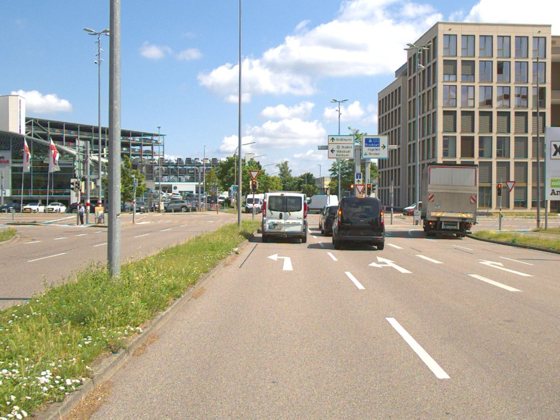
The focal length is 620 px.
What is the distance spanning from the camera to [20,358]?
5.36 metres

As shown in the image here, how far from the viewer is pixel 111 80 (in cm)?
911

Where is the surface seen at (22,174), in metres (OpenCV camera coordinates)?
(-30.98, -4.08, 75.80)

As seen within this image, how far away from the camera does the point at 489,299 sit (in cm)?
1042

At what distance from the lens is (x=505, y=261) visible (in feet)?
61.7

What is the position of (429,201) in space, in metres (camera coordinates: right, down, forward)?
(7.84, -0.44, 32.42)

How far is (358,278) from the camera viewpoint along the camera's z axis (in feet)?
43.8

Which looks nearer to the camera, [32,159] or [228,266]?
[228,266]

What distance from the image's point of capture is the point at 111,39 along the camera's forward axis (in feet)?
29.7

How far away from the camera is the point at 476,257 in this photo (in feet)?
65.2

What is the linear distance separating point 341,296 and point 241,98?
23979 mm

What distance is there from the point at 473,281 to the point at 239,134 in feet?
70.5

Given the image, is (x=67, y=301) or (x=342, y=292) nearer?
(x=67, y=301)

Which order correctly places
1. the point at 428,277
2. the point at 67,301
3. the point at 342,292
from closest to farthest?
the point at 67,301
the point at 342,292
the point at 428,277

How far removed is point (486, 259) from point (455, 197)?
13.5 meters

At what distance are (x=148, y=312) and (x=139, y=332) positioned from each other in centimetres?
95

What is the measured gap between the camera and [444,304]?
987 centimetres

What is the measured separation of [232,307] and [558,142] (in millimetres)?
33433

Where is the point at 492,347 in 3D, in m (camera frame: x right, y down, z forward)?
(2.33, 1.44, 6.78)

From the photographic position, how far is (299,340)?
712cm

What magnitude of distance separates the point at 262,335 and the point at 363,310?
224 centimetres

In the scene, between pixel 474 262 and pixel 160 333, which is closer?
pixel 160 333

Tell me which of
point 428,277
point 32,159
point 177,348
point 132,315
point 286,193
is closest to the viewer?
point 177,348
